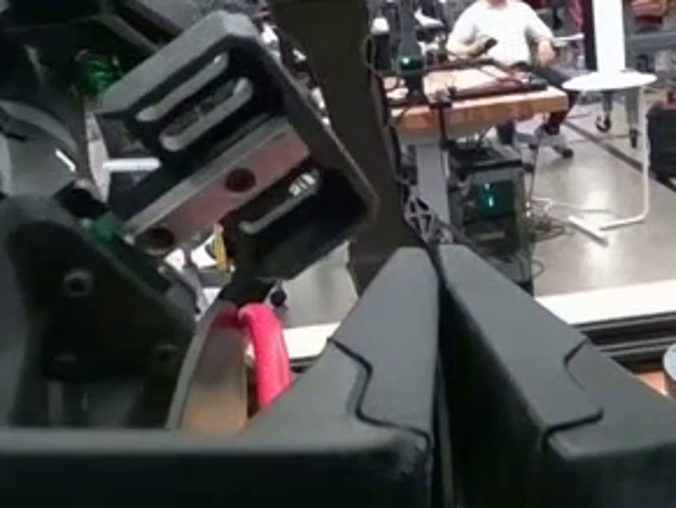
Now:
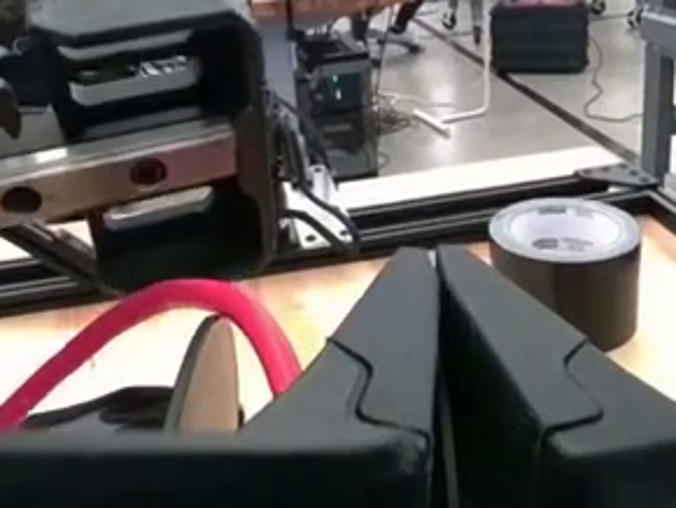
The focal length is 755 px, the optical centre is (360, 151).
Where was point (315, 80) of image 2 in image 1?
[467, 188]
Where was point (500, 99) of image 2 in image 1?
[661, 204]
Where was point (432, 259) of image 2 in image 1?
on the gripper
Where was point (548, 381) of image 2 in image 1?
on the gripper
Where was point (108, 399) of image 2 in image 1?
out of view
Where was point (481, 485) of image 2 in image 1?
on the gripper
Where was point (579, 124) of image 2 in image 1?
out of view
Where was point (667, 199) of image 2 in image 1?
out of view
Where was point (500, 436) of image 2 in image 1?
on the gripper
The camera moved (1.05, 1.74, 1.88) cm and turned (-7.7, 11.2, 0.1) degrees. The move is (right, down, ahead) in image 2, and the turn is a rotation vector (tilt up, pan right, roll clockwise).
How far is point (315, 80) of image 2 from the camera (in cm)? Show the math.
Match in image 1: (467, 188)
Lens distortion: small
Corrected for the turn = (467, 188) rotated by (7.7, -11.2, -0.1) degrees = (318, 86)
Disparity in y = 86 - 80 = 6 px, too small to triangulate
Estimated depth ≈ 267.8 cm
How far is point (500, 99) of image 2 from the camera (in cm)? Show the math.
Match in image 1: (661, 204)
Lens distortion: small
Corrected for the turn = (661, 204) rotated by (7.7, -11.2, -0.1) degrees = (500, 102)
Disparity in y = 102 - 99 = 3 px, too small to triangulate
Estimated depth ≈ 368.4 cm
